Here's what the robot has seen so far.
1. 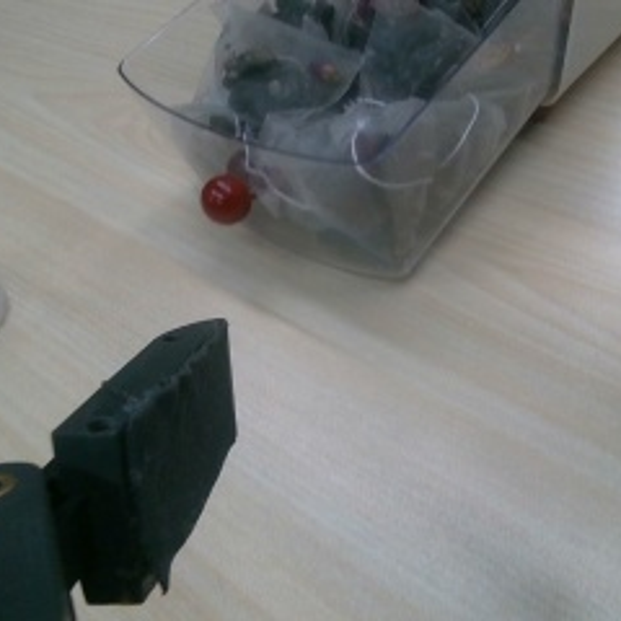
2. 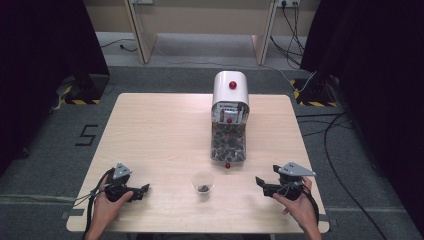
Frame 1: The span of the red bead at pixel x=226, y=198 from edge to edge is 0.016 m.
